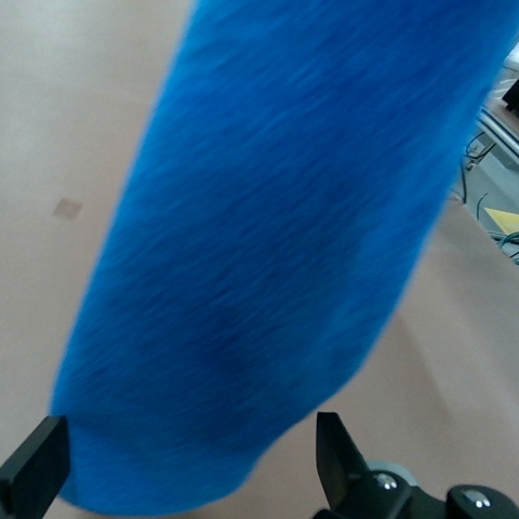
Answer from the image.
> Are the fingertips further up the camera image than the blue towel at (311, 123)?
no
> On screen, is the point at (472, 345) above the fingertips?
yes
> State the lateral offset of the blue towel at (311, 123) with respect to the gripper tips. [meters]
right 0.034 m
